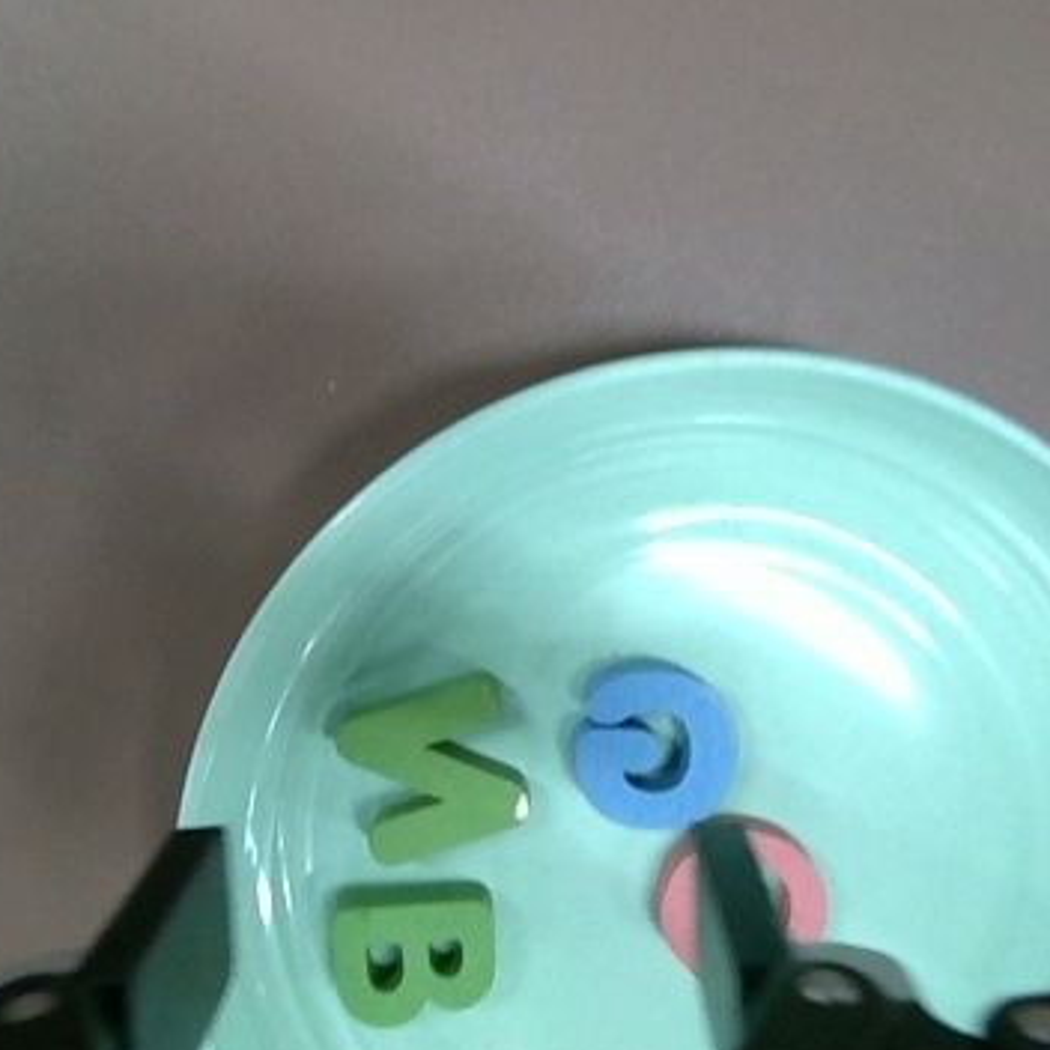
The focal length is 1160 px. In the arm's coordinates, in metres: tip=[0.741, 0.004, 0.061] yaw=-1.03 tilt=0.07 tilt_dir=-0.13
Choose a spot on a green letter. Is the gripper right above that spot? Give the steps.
Green letter: pixel (472, 797)
Going straight down, the gripper lands at: (463, 754)
Gap right in the image ≈ 0.002 m
Gap up in the image ≈ -0.008 m
Image right, in the arm's axes = (cos(yaw), sin(yaw)) = (cos(-1.03), sin(-1.03)) = (0.515, -0.857)
Image up, in the arm's axes = (-sin(yaw), cos(yaw)) = (0.857, 0.515)
Move = gap right × image right + gap up × image up = 0.002 × (0.515, -0.857) + (-0.008) × (0.857, 0.515) = (-0.006, -0.006) m
Target = tip + move = (0.741, 0.004) + (-0.006, -0.006) = (0.735, -0.002) m
Length of the move = √((-0.006)² + (-0.006)²) = 0.008 m
Lined up (within 0.02 m)? 0.008 < 0.02, so yes
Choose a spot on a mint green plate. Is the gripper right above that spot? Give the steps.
Mint green plate: pixel (967, 672)
Going straight down, the gripper lands at: (463, 754)
Gap right in the image ≈ 0.096 m
Gap up in the image ≈ 0.014 m
Image right, in the arm's axes = (cos(yaw), sin(yaw)) = (cos(-1.03), sin(-1.03)) = (0.515, -0.857)
Image up, in the arm's axes = (-sin(yaw), cos(yaw)) = (0.857, 0.515)
Move = gap right × image right + gap up × image up = 0.096 × (0.515, -0.857) + 0.014 × (0.857, 0.515) = (0.061, -0.075) m
Target = tip + move = (0.741, 0.004) + (0.061, -0.075) = (0.802, -0.071) m
Length of the move = √(0.061² + (-0.075)²) = 0.097 m
Lined up (within 0.02 m)? 0.097 ≥ 0.02, so no
